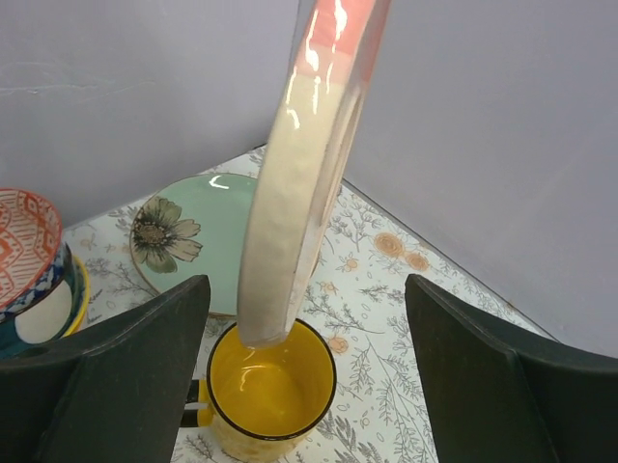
Would a 5cm advance of the TCP along its approach vector fall short of the yellow mug?
a: Yes
b: No
b
How far away does the small patterned bowl at (31, 227) sit from the point where this was shot?
a: 58.0cm
b: 13.2cm
c: 6.3cm
d: 27.6cm
d
Along the direction of approach, how far does the mint-green plate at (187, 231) lie ahead of the tips?
a: 19.1cm
b: 28.1cm
c: 13.0cm
d: 8.8cm
a
The yellow mug: left or right of the hand?
a: right
b: left
b
Does the mint-green plate sit on the left-hand side of the gripper in this picture?
a: No
b: Yes
b
Does the small patterned bowl at (31, 227) appear on the left or right relative to the tool tip?
a: right
b: left
b
